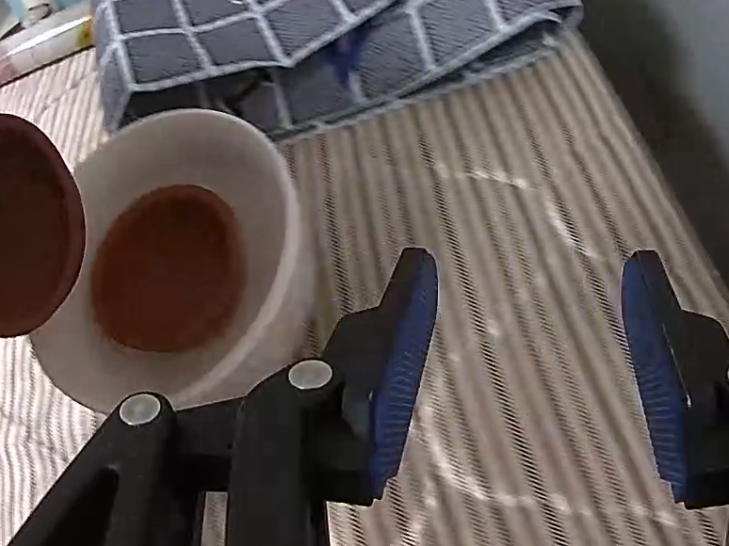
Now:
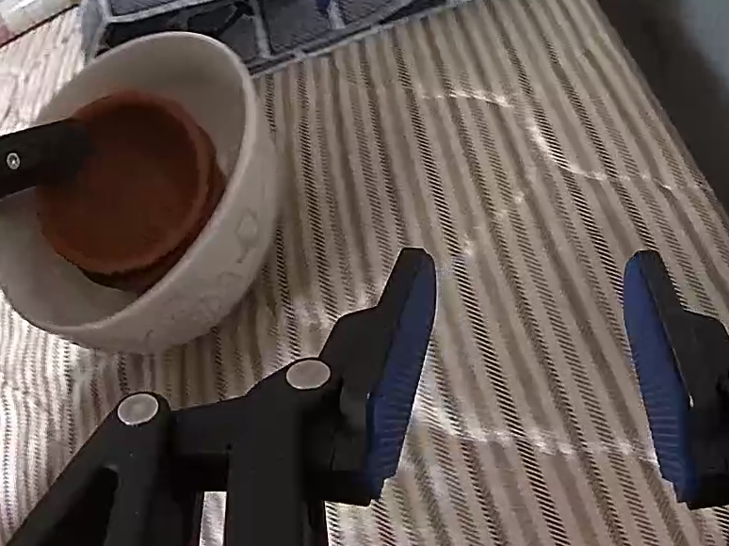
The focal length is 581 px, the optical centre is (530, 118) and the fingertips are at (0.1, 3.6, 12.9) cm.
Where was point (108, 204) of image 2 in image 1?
[137, 283]
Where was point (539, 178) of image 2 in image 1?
[557, 261]
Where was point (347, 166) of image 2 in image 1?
[373, 245]
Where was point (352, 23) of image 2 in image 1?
[373, 96]
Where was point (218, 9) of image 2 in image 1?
[238, 76]
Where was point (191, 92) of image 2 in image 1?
[222, 174]
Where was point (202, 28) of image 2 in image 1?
[223, 97]
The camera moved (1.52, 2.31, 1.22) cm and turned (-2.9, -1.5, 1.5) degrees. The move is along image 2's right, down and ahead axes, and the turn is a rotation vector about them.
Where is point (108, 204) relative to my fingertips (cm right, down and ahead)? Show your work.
In image 1: (137, 283)
Lens distortion: too large to triangulate
Depth by eye ≈ 16.0 cm
Right of the camera ≈ -14.6 cm
Down from the camera ≈ 3.0 cm
Offset = (right, down, depth) − fingertips = (-14.6, 3.0, 16.0) − (0.1, 3.6, 12.9) = (-14.7, -0.6, 3.1) cm
Between the fingers? no
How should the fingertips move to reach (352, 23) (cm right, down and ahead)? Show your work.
In image 1: (373, 96)
Lens distortion: too large to triangulate
Depth by eye ≈ 26.6 cm
Right of the camera ≈ -8.5 cm
Down from the camera ≈ -4.6 cm
Offset = (right, down, depth) − fingertips = (-8.5, -4.6, 26.6) − (0.1, 3.6, 12.9) = (-8.6, -8.2, 13.7) cm
Between the fingers? no
